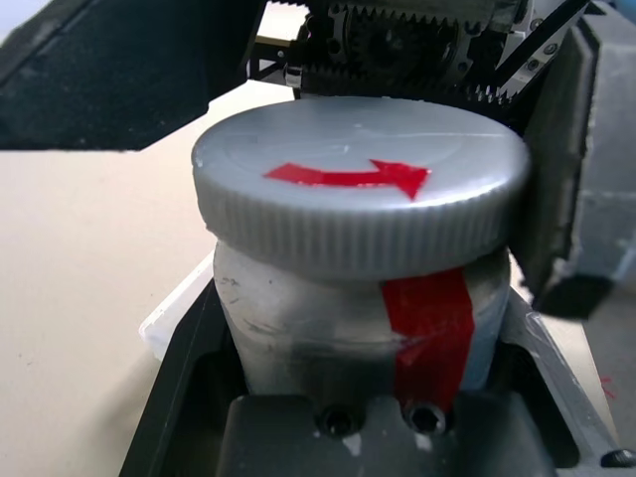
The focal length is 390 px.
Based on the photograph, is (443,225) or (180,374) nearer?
(443,225)

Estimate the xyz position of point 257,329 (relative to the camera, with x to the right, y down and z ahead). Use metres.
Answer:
(-0.011, 0.016, 0.072)

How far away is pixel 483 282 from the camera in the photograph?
0.067m

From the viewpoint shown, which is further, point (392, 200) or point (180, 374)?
point (180, 374)

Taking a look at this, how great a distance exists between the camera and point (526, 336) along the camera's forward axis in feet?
0.265

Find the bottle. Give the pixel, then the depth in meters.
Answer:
(348,329), 0.065 meters

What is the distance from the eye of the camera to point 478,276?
6.7 centimetres

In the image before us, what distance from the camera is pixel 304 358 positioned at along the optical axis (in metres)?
0.069

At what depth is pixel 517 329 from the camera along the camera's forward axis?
0.269ft

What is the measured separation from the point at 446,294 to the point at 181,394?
0.053 meters

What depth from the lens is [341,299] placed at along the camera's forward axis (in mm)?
65

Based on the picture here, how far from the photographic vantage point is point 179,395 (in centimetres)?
7.5

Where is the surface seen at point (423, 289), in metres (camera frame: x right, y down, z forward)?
(0.017, 0.008, 0.064)

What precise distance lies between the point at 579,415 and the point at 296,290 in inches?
2.09

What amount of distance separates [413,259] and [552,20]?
0.086m

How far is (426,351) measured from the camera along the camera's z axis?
6.6 centimetres
